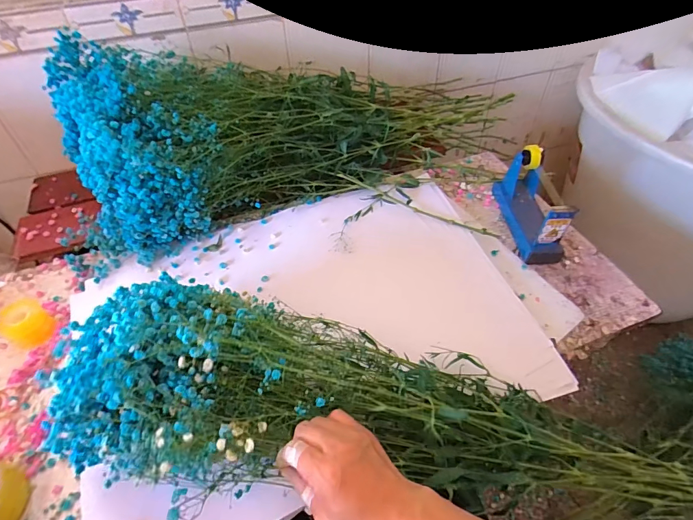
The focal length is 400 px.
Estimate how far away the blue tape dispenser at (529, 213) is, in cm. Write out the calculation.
Edge pixels: (514, 156), (560, 261)
Actual span ~ 20.3 cm
Apparent span = sqrt((560 - 514)**2 + (261 - 156)**2) = 115 px
Distance = focal length * actual span / apparent span = 400 * 20.3 / 115 = 70.6 cm
